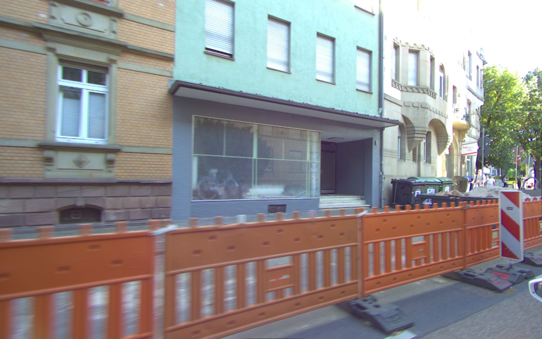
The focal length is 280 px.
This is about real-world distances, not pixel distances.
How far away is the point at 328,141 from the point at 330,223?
6462 millimetres

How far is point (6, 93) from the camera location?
20.8 ft

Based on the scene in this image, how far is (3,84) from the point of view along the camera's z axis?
6.34m

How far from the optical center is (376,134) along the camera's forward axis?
1270cm

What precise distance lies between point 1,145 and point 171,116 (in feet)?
12.5

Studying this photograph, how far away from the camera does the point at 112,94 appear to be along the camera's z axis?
24.1ft

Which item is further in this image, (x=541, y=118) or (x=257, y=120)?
(x=541, y=118)

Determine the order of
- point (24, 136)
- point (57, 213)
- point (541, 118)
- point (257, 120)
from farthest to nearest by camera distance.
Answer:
point (541, 118)
point (257, 120)
point (57, 213)
point (24, 136)

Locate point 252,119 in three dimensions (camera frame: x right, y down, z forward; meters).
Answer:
(-0.71, -1.70, 9.50)

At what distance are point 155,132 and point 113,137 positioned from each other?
1074 mm

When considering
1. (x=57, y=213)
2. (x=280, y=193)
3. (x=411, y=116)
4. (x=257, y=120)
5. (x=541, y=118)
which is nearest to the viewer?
(x=57, y=213)

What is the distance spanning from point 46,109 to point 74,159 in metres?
1.28

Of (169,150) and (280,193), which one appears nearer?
(169,150)

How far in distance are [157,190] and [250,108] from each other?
394 cm

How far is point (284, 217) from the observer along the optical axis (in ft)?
30.2

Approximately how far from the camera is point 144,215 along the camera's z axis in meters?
7.75

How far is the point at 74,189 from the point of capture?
22.8 feet

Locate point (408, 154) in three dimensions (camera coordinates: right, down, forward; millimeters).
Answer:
(7354, -915, 15141)

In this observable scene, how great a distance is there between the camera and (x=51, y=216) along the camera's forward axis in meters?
6.79

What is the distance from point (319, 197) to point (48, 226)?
9007 mm

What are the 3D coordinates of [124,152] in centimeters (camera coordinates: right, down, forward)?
(-403, -49, 755)

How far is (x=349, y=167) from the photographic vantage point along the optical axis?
1364cm
